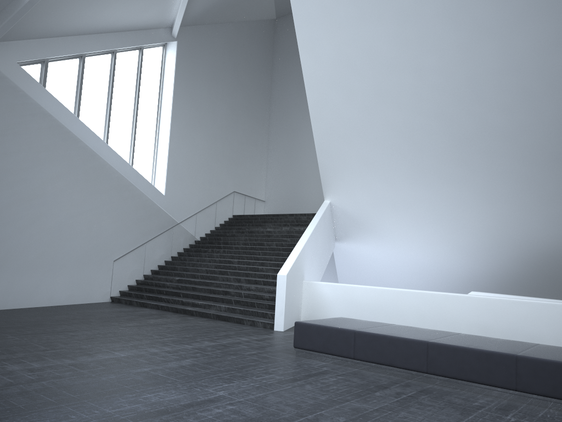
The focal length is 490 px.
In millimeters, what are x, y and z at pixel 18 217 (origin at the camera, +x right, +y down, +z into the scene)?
(-6588, 159, 12236)

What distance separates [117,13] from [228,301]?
8875 millimetres

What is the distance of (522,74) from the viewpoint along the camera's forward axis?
369 inches

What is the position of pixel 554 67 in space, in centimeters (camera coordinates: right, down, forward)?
(500, -263, 892)

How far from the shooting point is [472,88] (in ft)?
33.7

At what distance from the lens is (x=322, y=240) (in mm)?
15518

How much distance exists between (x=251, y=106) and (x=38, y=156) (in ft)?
42.4

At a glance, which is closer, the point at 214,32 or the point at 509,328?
the point at 509,328

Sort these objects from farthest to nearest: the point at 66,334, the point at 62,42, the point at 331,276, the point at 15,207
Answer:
the point at 331,276 → the point at 62,42 → the point at 15,207 → the point at 66,334

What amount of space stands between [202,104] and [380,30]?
10795mm

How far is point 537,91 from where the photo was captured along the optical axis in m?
9.44

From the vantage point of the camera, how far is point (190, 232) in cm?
1931

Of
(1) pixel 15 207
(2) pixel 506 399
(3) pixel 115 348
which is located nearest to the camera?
(2) pixel 506 399

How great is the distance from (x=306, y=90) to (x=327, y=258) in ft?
19.4

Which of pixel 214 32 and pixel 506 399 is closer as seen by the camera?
pixel 506 399

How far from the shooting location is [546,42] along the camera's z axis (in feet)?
28.5

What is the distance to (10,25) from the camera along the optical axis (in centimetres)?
1055

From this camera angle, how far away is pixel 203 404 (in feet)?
16.9

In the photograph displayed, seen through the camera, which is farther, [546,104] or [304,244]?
[304,244]

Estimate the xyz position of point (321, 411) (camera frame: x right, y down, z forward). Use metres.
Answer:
(0.43, 2.12, 5.14)

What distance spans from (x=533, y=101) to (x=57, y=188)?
11.8m

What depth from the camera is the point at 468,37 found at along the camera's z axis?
950 cm

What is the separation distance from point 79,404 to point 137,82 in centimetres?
1413
